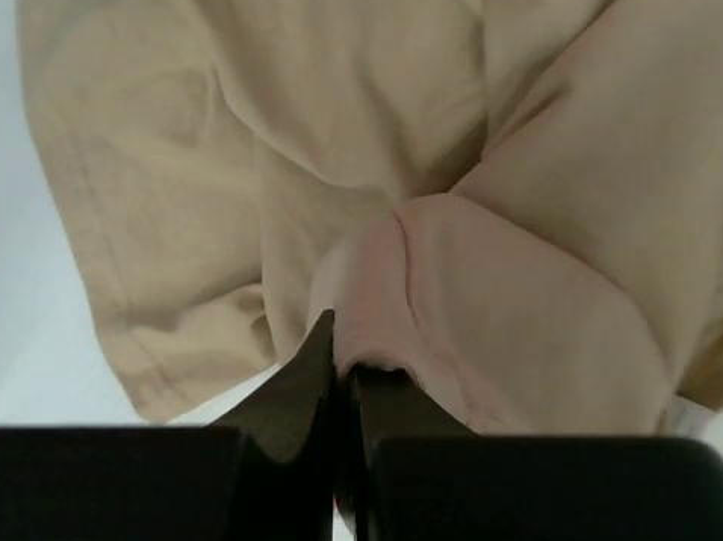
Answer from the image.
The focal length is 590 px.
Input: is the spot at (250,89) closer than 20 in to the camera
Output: Yes.
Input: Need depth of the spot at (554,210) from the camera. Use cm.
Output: About 22.0 cm.
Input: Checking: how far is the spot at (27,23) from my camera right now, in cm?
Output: About 29.9 cm.
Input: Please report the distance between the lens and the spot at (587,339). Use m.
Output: About 0.208 m.
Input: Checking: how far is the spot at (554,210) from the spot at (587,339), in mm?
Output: About 48 mm.
